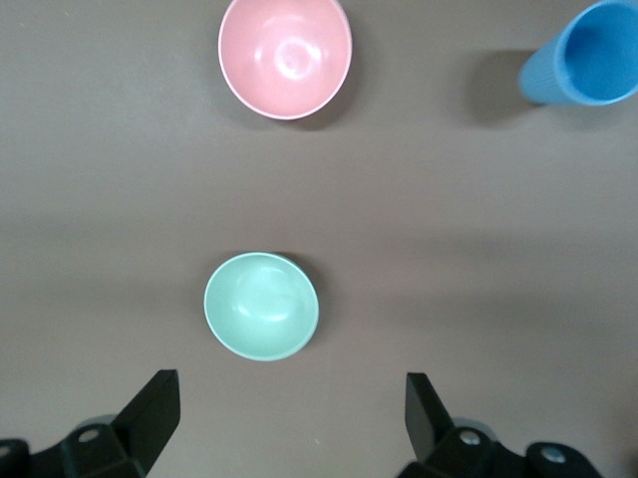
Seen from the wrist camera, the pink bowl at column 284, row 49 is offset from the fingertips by 27 mm to the left.
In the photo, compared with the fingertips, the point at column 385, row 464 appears lower.
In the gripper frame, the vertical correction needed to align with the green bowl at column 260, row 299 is 56 mm down.
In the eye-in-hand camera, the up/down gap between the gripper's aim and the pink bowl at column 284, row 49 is 239 mm up.
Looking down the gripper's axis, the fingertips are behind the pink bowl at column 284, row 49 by 288 mm.
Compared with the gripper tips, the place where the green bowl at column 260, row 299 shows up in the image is higher.
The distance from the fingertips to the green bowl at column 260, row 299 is 345 mm.
